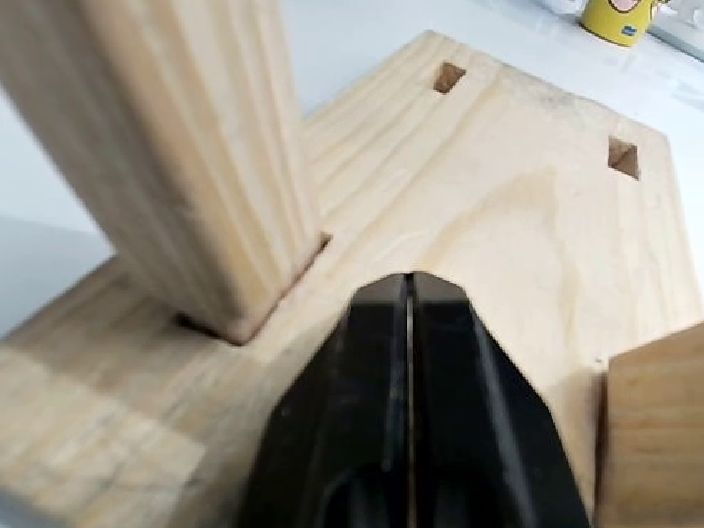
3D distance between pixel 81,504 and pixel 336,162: 10 cm
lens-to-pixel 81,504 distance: 7 cm
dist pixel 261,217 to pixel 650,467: 9 cm
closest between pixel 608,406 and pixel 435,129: pixel 608,406
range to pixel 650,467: 8 cm
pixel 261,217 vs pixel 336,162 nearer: pixel 261,217
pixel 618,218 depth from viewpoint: 14 cm
